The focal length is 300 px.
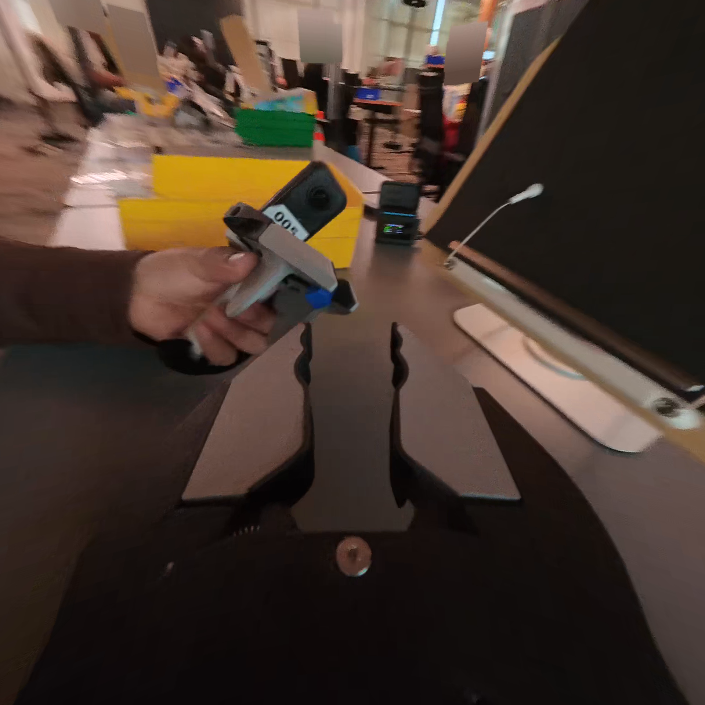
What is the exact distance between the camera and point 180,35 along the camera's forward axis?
13.650ft

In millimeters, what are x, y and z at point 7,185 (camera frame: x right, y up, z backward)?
(-3033, 1472, -2603)

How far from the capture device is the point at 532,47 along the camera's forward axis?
1.970 feet

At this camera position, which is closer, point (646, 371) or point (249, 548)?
point (249, 548)

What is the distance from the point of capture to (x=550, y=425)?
27.4cm

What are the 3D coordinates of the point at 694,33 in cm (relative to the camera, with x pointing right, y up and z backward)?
(23.8, 22.3, -20.6)

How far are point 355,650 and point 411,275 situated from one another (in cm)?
46.5

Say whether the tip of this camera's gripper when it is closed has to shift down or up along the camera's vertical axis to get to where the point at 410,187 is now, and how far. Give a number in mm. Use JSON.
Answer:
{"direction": "up", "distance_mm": 280}

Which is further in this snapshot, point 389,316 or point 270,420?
point 389,316

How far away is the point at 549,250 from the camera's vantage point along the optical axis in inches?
9.72

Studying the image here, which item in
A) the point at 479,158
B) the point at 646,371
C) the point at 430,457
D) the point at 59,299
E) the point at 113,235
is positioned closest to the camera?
the point at 430,457

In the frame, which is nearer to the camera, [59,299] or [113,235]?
[59,299]

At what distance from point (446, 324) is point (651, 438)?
21.9 cm

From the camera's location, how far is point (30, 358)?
0.899 ft

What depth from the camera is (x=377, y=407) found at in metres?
0.271

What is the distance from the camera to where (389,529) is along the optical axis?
0.204 meters

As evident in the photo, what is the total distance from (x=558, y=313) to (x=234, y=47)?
1.743m

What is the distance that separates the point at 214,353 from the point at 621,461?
0.346m

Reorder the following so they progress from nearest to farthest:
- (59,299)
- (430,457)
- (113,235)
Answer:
(430,457) → (59,299) → (113,235)

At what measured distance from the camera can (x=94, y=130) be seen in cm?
101.0

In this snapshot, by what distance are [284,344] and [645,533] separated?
289 mm

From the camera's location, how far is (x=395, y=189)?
52.9cm

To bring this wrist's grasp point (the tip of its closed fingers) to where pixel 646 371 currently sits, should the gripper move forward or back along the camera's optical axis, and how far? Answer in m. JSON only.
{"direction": "forward", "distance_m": 0.044}

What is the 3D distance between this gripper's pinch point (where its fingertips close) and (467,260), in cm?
19.8

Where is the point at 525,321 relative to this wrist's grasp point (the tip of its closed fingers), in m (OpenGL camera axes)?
(0.140, 0.011, -0.084)

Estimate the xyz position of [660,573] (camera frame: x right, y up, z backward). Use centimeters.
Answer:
(20.3, -14.5, -19.4)

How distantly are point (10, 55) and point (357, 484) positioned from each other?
6828 millimetres
